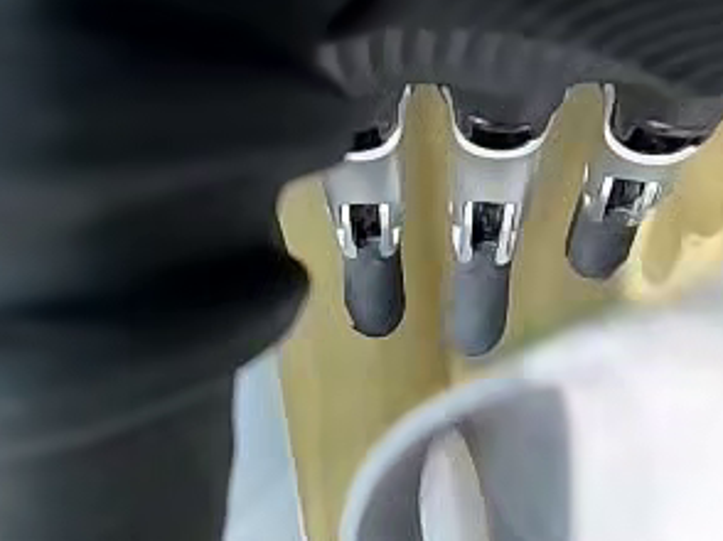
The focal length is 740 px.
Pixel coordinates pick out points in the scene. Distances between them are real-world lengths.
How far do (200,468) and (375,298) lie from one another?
0.109 m

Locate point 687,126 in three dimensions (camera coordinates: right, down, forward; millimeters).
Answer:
(50, -22, 115)

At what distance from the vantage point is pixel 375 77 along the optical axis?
0.072m

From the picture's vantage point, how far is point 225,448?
63 mm

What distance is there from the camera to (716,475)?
6.34 inches

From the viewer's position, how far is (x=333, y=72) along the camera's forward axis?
0.063 m

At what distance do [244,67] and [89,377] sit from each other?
0.90 inches

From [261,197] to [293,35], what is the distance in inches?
0.46

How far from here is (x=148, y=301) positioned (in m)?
0.052

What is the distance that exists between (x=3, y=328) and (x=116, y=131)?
0.046 ft

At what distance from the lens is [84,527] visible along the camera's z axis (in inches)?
2.09

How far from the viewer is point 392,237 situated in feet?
0.506

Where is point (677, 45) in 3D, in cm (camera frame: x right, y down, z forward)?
(3.4, -2.4, 8.3)

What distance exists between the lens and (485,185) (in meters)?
0.144

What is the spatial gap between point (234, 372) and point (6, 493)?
0.017 meters

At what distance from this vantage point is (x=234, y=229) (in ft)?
0.187

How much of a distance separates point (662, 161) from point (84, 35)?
0.106 meters

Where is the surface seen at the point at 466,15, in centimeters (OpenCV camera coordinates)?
(1.0, -2.3, 7.1)
